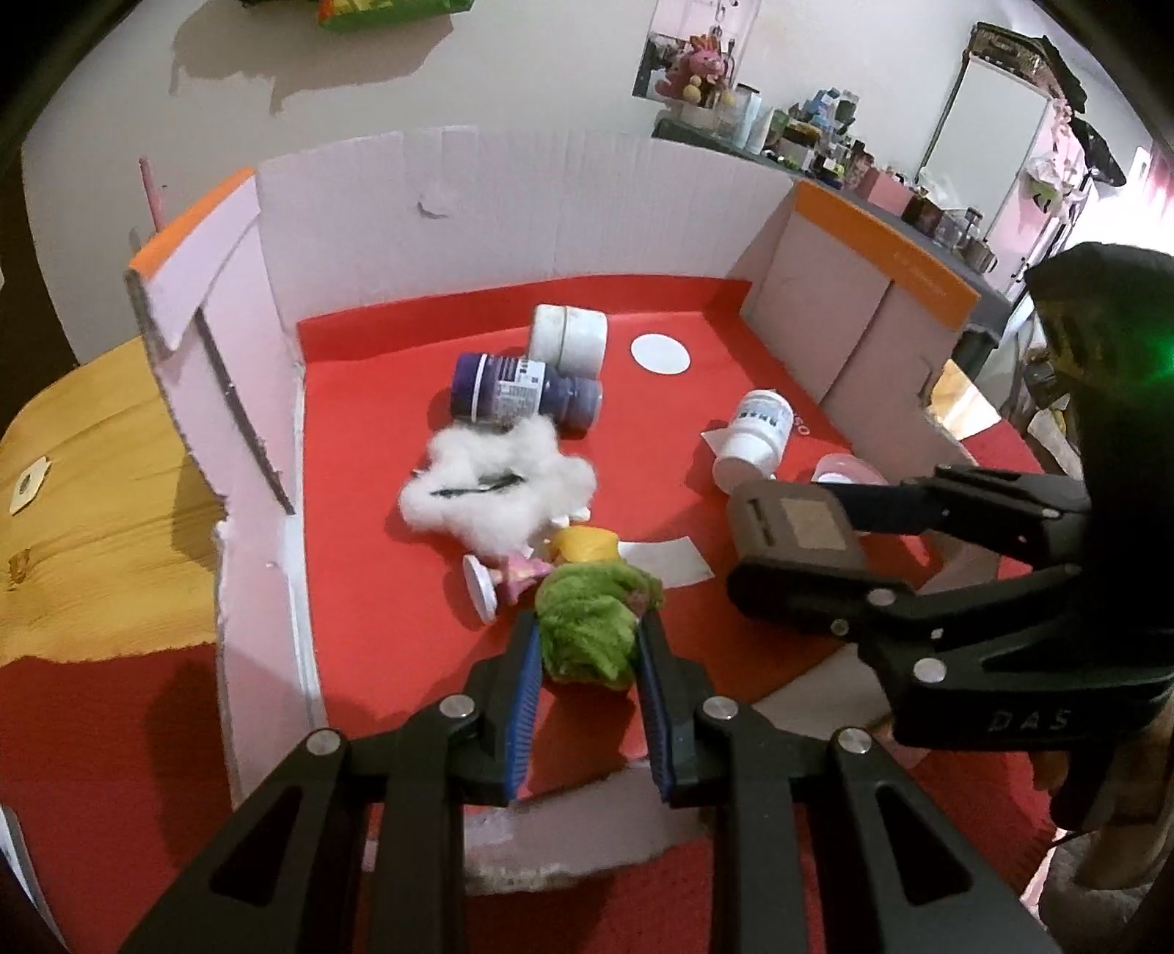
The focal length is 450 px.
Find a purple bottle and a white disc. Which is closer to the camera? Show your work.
Purple bottle: pixel (521, 388), depth: about 16.2 cm
White disc: pixel (660, 354), depth: about 22.6 cm
Depths: 16.2 < 22.6
Answer: purple bottle
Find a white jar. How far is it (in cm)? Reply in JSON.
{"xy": [569, 338], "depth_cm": 17.5}
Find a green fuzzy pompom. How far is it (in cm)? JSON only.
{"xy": [591, 624], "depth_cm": 10.6}
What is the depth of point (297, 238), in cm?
13.1
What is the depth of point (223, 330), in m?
0.090
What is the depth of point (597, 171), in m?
0.164
